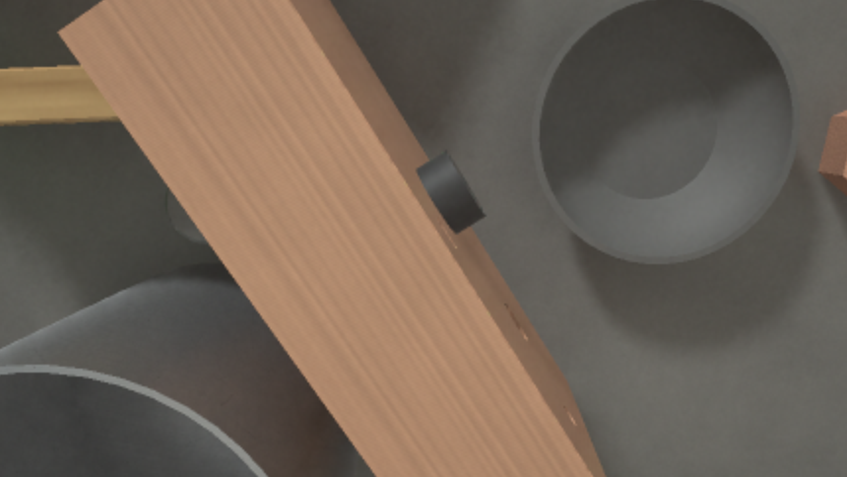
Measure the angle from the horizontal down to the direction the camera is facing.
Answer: 80°.
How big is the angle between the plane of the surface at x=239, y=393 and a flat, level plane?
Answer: 89°.
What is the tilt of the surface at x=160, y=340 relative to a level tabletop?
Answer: 89°.
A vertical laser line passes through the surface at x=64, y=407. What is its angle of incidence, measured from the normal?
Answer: 89°.
